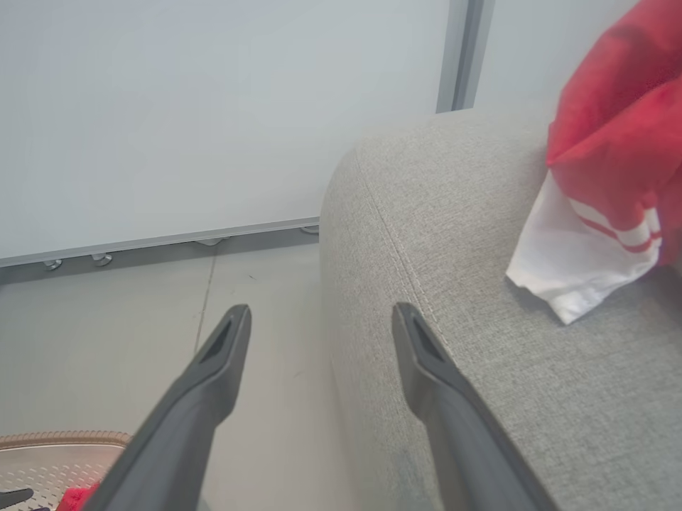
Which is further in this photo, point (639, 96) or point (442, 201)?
point (442, 201)

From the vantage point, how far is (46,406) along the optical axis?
50.3 centimetres

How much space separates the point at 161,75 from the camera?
54.6 centimetres

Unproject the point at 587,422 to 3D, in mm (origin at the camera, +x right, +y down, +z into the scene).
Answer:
(89, 60, 125)

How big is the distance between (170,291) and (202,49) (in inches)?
17.72

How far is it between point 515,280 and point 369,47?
21.40 inches

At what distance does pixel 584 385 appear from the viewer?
0.440ft

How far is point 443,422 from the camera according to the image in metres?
0.070

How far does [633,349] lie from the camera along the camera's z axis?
0.138m

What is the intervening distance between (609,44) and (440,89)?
57.3 centimetres

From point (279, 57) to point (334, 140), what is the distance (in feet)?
0.538

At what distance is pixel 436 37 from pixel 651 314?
23.23 inches

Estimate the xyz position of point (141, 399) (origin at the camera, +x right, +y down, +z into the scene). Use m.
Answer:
(-0.317, 0.228, 0.512)

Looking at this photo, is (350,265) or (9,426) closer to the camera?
(350,265)

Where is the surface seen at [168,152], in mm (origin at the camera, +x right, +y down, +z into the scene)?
(-309, -185, 617)

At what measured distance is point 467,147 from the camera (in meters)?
0.291

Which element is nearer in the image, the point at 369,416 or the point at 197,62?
the point at 369,416

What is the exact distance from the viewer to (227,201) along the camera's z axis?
0.697 metres

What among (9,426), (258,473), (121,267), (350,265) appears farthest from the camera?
(121,267)

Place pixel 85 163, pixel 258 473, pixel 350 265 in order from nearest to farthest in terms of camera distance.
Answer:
1. pixel 350 265
2. pixel 258 473
3. pixel 85 163

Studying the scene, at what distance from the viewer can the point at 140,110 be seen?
1.863 feet

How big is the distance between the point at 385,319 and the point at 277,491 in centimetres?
34.9

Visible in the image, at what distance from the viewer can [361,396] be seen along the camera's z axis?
0.224 metres
